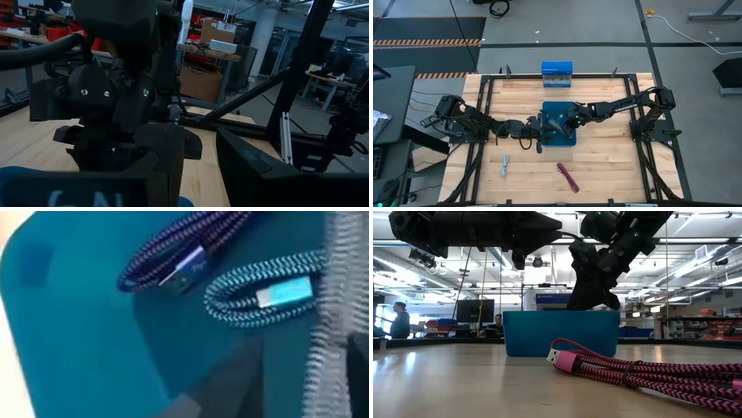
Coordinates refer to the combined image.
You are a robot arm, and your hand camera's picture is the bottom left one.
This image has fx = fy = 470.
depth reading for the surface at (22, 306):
202 mm.
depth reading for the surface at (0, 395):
298 mm.
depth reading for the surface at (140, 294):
243 mm.
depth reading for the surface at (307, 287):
180 mm.
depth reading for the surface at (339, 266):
162 mm.
